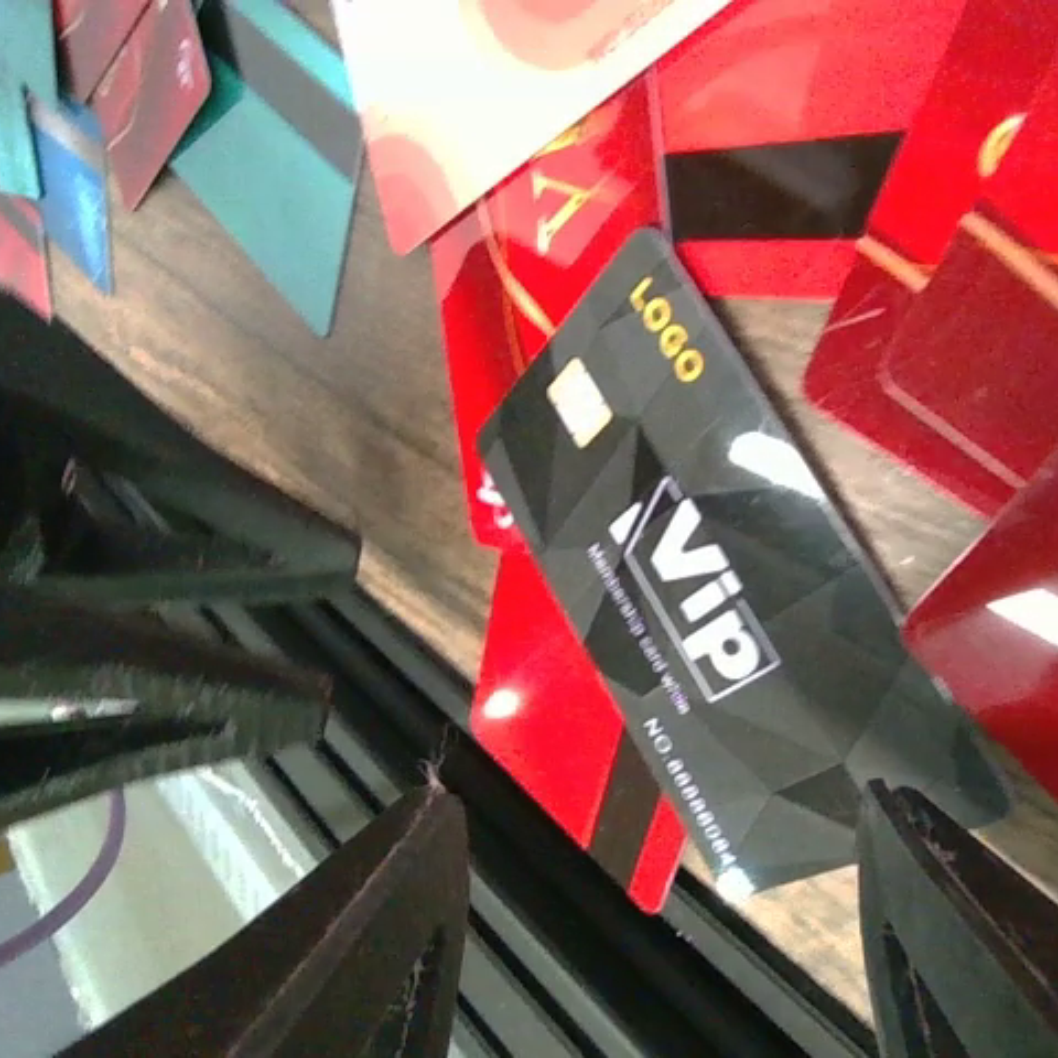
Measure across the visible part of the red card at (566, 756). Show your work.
True size ≈ 5.9 cm
Edges: (490, 622), (654, 912)
Size in pixels = √((654 − 490)² + (912 − 622)²) = 333 px
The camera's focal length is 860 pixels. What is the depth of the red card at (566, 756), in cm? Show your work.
Depth = focal length × true size ÷ size in pixels = 860 × 5.9 ÷ 333 = 15.2 cm
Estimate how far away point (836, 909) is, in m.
0.118
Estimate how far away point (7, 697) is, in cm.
11.9
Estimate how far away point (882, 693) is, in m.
0.105
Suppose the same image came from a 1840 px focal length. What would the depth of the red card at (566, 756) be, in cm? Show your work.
Depth = focal length × true size ÷ size in pixels = 1840 × 5.9 ÷ 333 = 32.6 cm
